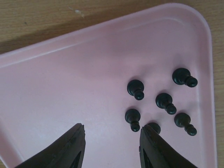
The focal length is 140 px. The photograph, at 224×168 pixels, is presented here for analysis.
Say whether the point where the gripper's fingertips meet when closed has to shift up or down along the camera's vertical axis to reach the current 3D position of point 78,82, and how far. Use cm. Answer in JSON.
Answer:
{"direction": "up", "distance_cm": 3.5}

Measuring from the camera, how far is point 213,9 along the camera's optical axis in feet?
0.369

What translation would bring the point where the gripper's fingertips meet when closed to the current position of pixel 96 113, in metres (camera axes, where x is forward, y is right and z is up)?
(0.045, -0.017, 0.003)

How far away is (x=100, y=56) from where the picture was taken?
12.1cm

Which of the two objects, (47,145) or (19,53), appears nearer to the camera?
(19,53)

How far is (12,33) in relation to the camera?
4.64 inches

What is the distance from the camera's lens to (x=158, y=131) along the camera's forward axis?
14.0cm

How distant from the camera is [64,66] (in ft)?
0.408

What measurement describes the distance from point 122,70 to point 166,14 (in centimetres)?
5.7

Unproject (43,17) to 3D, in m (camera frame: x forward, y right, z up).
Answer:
(0.114, -0.058, 0.056)

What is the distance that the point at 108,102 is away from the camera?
136mm

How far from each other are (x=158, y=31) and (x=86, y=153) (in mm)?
147

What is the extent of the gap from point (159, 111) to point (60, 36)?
115 mm

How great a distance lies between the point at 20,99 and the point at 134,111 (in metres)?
0.113

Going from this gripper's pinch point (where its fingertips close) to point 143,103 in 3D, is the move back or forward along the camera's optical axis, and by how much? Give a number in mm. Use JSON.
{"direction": "forward", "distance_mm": 41}

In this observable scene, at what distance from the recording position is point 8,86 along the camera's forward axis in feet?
0.427

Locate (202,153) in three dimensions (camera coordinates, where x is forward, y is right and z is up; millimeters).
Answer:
(157, 105, -81)

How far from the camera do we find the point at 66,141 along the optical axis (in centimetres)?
6.3

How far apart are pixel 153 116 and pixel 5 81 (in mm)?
149

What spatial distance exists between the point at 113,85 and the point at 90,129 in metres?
0.055

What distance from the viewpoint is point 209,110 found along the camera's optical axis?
132mm

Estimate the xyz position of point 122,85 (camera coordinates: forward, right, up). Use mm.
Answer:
(130, 10, -2)

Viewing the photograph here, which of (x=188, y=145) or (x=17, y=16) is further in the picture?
(x=188, y=145)

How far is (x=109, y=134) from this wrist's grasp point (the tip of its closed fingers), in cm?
5.7

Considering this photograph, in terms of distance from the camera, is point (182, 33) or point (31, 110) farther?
point (31, 110)
